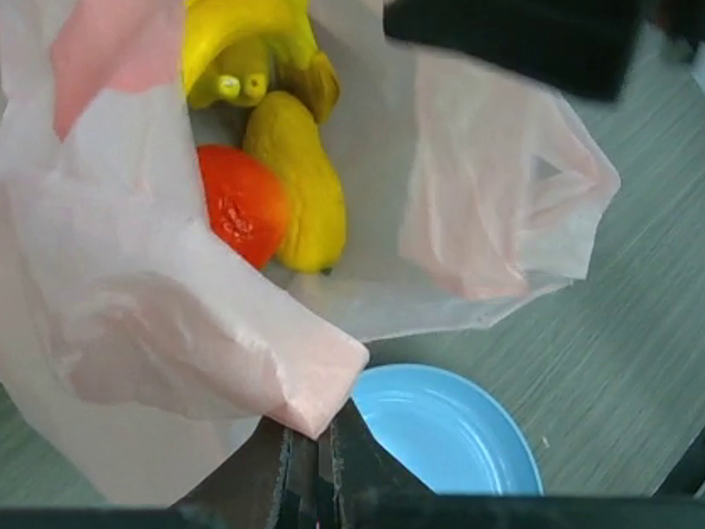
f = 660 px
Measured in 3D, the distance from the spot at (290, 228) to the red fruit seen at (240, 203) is 4 cm.
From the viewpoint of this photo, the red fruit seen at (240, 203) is 34 cm away.
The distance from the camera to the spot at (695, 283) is 57 cm.
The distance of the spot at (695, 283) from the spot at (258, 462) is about 56 cm.
